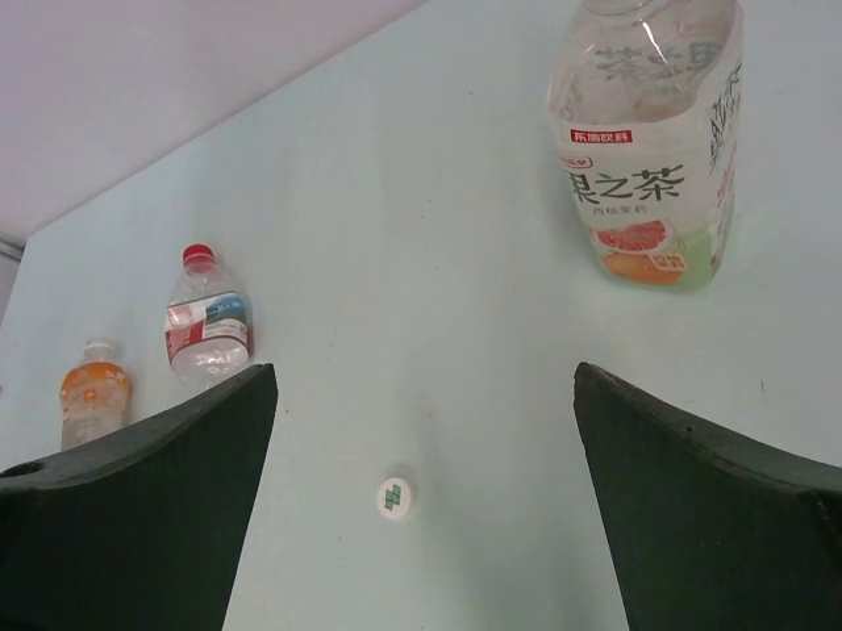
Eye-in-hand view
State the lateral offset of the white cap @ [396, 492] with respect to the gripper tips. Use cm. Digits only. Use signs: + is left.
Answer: +2.1
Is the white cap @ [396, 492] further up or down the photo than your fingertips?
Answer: down
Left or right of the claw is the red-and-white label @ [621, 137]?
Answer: right
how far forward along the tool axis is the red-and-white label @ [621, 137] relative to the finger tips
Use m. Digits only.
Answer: 0.114
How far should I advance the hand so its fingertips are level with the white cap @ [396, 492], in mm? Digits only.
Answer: 60
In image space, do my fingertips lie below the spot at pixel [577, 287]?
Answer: yes
